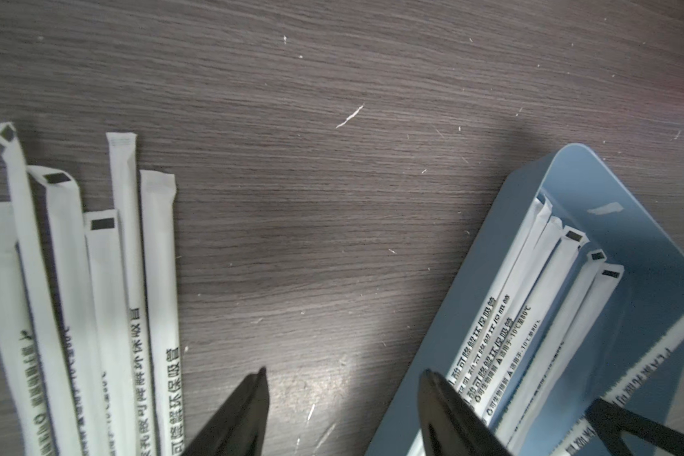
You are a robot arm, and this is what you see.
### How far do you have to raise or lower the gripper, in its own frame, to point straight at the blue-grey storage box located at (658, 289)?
5.0 cm down

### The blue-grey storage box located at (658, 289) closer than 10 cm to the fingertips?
No

